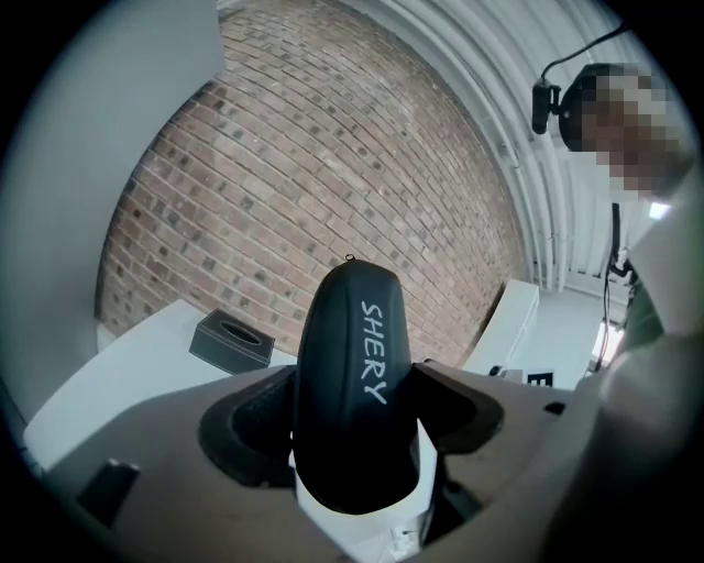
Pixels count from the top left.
Question: From where this photo was taken, how far away is the spot at pixel [331, 164]?
(1) 51.2 cm
(2) 27.7 cm
Answer: 1

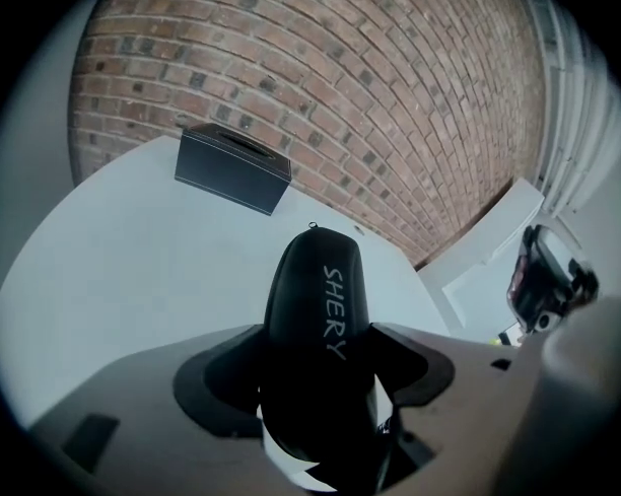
Question: From where this photo was taken, how far away is the spot at pixel [341, 198]?
(1) 57.1 cm
(2) 120.2 cm
Answer: 1

